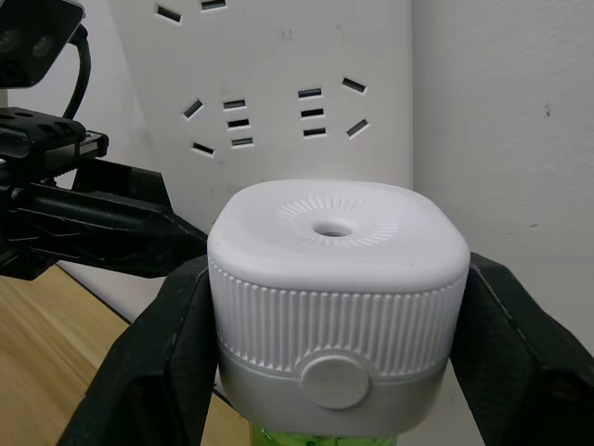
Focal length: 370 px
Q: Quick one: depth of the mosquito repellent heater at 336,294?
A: 64 millimeters
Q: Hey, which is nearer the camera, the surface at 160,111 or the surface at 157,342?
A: the surface at 157,342
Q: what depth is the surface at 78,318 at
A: 434 millimeters
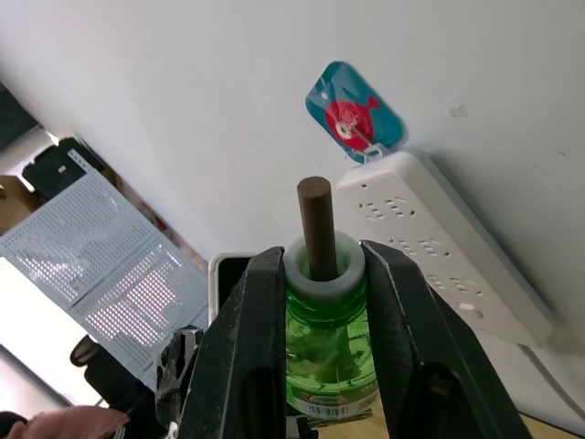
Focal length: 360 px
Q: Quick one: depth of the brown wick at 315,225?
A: 79 millimeters
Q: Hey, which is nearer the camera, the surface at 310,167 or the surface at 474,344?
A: the surface at 474,344
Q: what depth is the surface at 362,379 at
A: 97 millimeters
